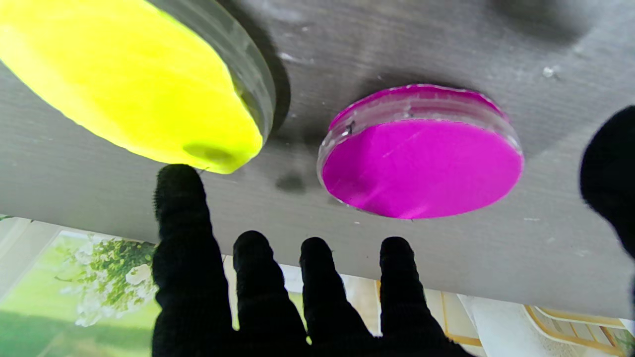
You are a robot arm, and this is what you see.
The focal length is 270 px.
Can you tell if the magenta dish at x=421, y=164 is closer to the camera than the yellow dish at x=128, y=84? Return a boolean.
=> False
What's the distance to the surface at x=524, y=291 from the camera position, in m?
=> 0.381 meters.
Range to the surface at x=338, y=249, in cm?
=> 31.6 centimeters.
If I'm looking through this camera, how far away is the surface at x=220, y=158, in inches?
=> 4.8 inches.
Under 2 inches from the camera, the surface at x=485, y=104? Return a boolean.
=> False
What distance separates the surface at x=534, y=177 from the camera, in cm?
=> 13.9 centimeters.
